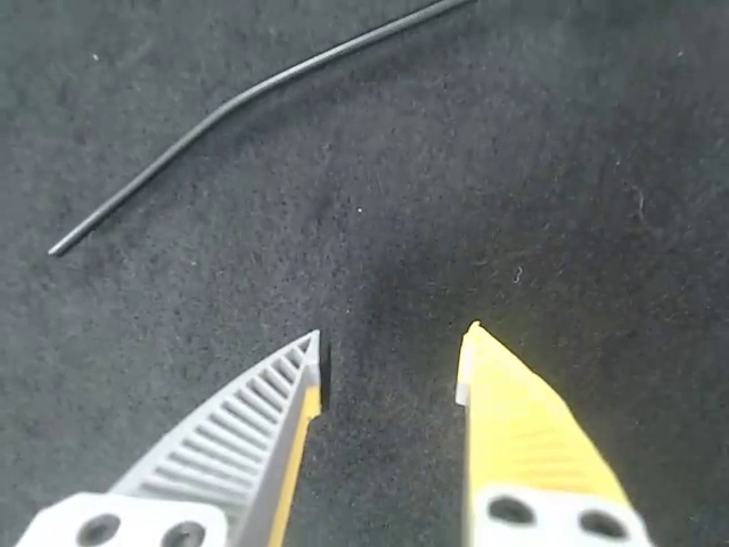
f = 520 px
Tell me the distance from the viewpoint to the spot at (x=195, y=251). (in centimetres) Say it as you would aloud.
fourteen centimetres
Estimate how far from the lens the spot at (x=276, y=334) is. (in centimetres) Say it as you would aloud.
fourteen centimetres
Please tell me the depth of the spot at (x=139, y=529) as seen from the camera. (in centimetres) Say it as you would aloud.
seven centimetres
Figure out whether the spot at (x=66, y=438) or the spot at (x=408, y=135) is nearer the camera.
the spot at (x=408, y=135)
Estimate, in the real 3D scene, the distance from the spot at (x=644, y=212) to the spot at (x=139, y=529). (in centimetres) Say it as you would aloud.
thirteen centimetres
Depth reading at the spot at (x=160, y=366) in centimetres? Say it as you would aloud.
fourteen centimetres
distance camera the spot at (x=644, y=212)
(in centimetres) Say it as you would aloud.
thirteen centimetres
